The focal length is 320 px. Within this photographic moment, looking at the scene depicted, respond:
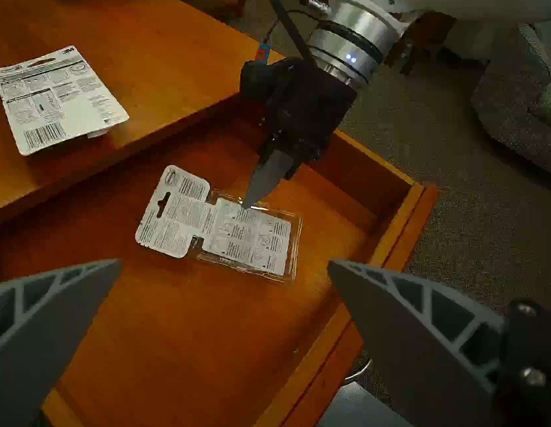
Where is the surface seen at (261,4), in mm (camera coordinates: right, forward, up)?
(-71, 2361, 1663)

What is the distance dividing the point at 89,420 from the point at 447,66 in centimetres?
317.7

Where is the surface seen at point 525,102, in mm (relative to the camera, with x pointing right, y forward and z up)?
(1336, 1585, 554)

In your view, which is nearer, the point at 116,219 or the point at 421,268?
the point at 116,219

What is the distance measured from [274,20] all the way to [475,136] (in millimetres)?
1555

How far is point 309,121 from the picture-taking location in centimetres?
30.8

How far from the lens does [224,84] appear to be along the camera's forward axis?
1.325 ft

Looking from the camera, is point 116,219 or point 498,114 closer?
point 116,219

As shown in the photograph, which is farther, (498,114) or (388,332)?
(498,114)

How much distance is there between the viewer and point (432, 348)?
7.0 centimetres

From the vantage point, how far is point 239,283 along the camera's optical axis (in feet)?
1.170

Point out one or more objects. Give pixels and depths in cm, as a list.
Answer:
- blister pack (214, 230): 35.6 cm

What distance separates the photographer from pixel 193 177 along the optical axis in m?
0.384

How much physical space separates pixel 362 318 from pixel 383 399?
0.918m

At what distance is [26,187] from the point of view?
228mm

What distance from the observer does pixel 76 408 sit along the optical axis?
23.6 cm

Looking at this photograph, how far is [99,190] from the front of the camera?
365 mm

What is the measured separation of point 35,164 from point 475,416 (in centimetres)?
31.9
